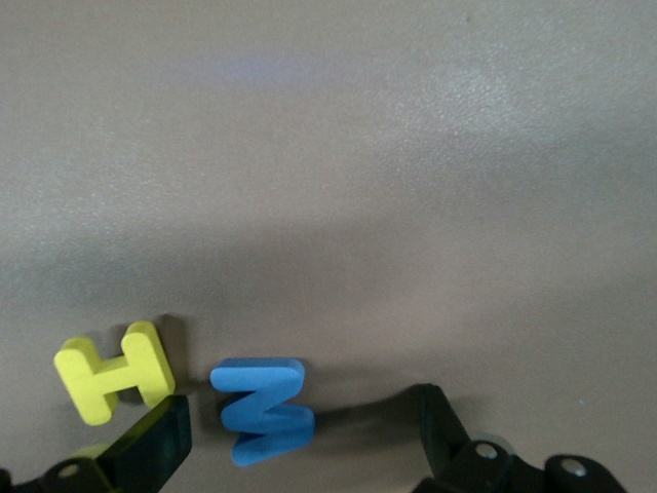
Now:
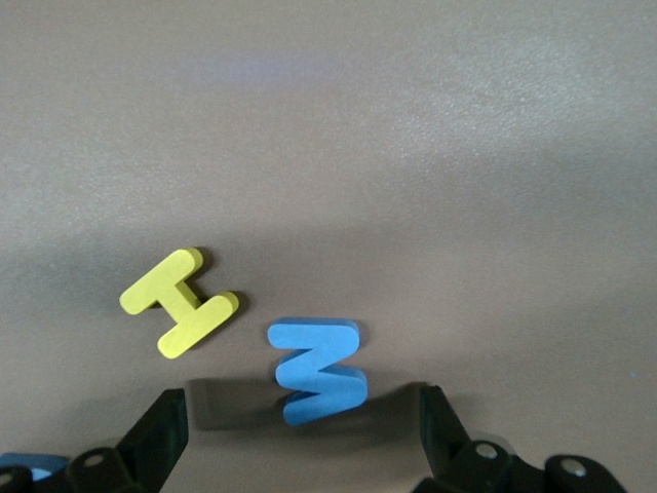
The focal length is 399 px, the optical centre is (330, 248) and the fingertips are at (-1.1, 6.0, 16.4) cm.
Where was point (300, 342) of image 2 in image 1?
[243, 385]
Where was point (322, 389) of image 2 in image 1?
[268, 431]
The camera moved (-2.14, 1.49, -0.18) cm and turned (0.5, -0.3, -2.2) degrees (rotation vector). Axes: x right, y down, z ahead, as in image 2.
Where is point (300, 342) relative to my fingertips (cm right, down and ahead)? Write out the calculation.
Match in image 1: (243, 385)
Lens distortion: small
Without the rotation = (243, 385) rotated by (-0.5, 0.3, 2.2) degrees = (240, 385)
Disparity in x = 240 − 300 = -60 px
Pixels from centre = 240 − 330 = -90 px
Depth = (focal length × move right − pixels from centre × move ahead) ÷ disparity = (399 × (-2.14) − (-90) × (-0.18)) ÷ (-60) = (-853.86 − 16.2) ÷ (-60) = -870.06 ÷ (-60) = 14.5 cm
Right of the camera = (x − centre x) × depth ÷ focal length = (300 − 330) × 14.5 ÷ 399 = -1.1 cm
Down from the camera = (y − centre y) × depth ÷ focal length = (342 − 248) × 14.5 ÷ 399 = 3.4 cm
Offset = (right, down, depth) − fingertips = (-1.1, 3.4, 14.5) − (-1.1, 6.0, 16.4) = (0.0, -2.6, -1.9) cm
Between the fingers? no
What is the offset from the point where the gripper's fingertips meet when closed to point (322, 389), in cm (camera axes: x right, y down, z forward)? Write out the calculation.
Match in image 1: (268, 431)
Lens distortion: small
Without the rotation = (268, 431) rotated by (-0.5, 0.3, 2.2) degrees = (263, 433)
Disparity in x = 263 − 322 = -59 px
Pixels from centre = 263 − 330 = -67 px
Depth = (focal length × move right − pixels from centre × move ahead) ÷ disparity = (399 × (-2.14) − (-67) × (-0.18)) ÷ (-59) = (-853.86 − 12.06) ÷ (-59) = -865.92 ÷ (-59) = 14.7 cm
Right of the camera = (x − centre x) × depth ÷ focal length = (322 − 330) × 14.7 ÷ 399 = -0.3 cm
Down from the camera = (y − centre y) × depth ÷ focal length = (389 − 248) × 14.7 ÷ 399 = 5.2 cm
Offset = (right, down, depth) − fingertips = (-0.3, 5.2, 14.7) − (-1.1, 6.0, 16.4) = (0.8, -0.8, -1.7) cm
Between the fingers? yes
